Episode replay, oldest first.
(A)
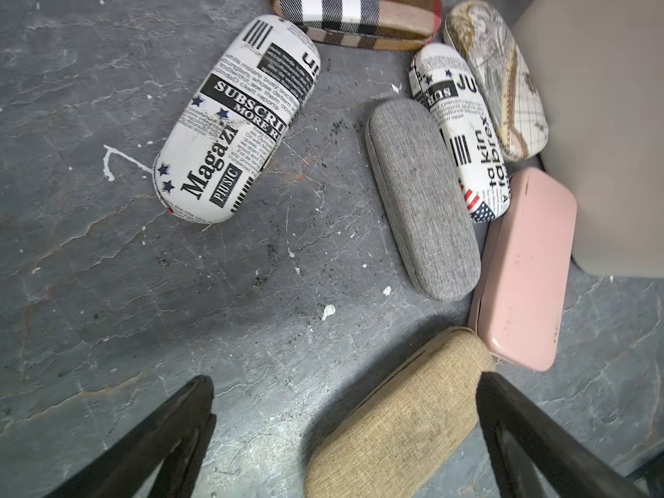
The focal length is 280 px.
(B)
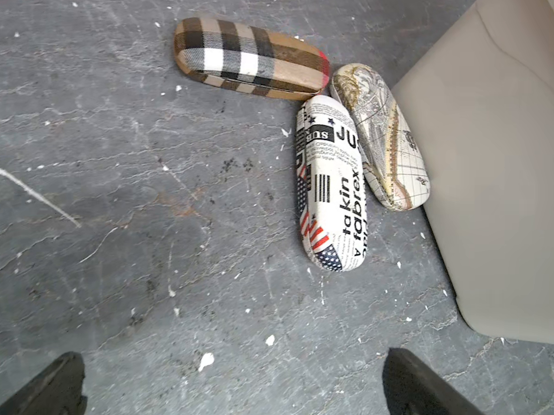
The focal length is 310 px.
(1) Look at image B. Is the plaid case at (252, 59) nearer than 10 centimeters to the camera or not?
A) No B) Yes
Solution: A
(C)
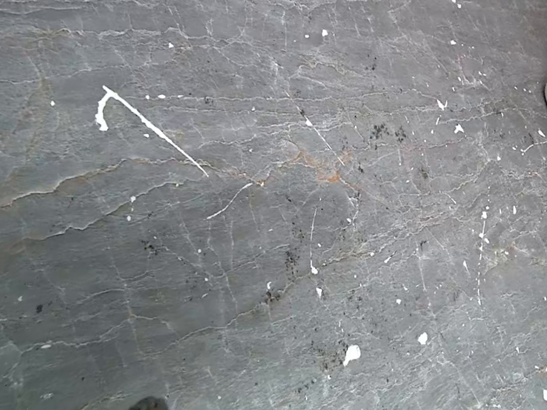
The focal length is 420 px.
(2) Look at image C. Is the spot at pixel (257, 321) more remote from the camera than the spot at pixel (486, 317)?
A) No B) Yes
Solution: A
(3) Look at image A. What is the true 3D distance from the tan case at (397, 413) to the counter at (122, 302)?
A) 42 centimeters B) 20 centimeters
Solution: B
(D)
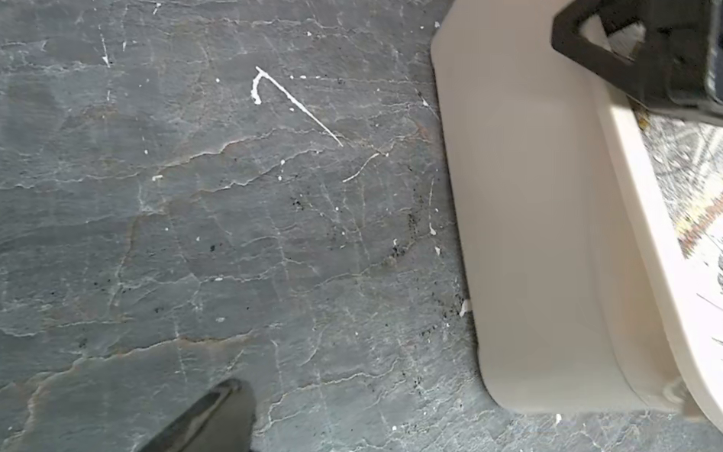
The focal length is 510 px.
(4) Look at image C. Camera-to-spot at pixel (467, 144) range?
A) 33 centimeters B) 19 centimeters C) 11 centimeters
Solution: A
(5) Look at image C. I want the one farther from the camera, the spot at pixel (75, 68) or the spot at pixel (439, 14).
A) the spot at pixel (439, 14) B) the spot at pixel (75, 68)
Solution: A
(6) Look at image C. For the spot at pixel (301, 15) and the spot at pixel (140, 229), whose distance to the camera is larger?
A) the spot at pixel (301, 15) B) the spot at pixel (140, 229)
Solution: A
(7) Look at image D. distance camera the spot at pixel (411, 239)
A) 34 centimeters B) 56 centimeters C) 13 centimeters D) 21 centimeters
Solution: A
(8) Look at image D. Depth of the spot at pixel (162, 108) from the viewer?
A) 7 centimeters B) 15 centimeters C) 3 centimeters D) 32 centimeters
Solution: D
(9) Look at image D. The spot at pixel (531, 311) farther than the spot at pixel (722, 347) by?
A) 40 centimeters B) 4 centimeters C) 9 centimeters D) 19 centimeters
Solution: C
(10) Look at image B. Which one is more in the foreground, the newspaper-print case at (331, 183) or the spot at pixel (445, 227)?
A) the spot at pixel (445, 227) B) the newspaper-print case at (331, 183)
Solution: B
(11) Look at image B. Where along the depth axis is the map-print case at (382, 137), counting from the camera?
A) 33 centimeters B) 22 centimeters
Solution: A
